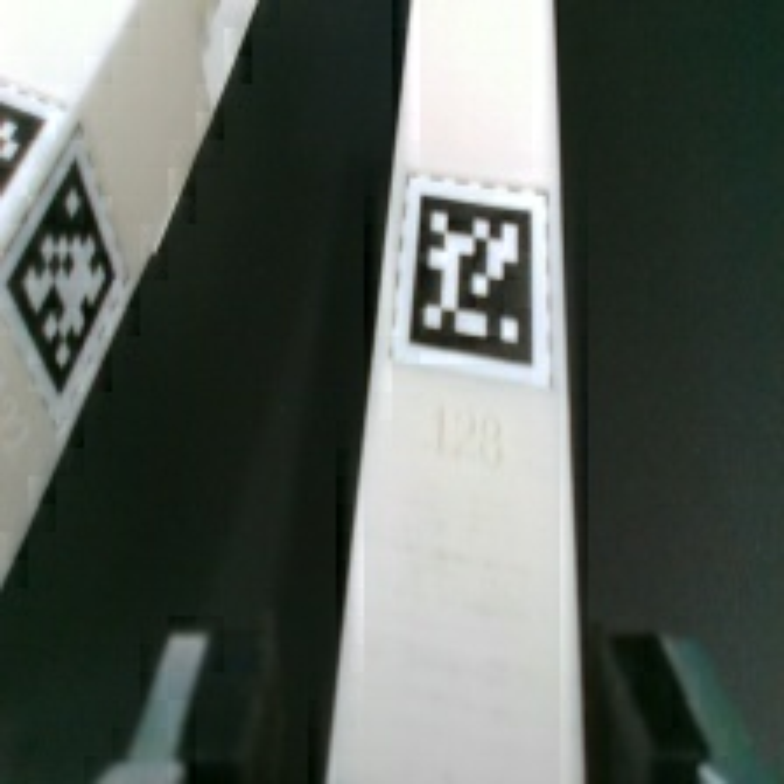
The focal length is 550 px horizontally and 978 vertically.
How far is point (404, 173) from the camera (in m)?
0.103
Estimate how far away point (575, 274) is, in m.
0.136
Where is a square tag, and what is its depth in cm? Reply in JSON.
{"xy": [470, 281], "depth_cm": 9.4}
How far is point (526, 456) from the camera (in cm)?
8.2
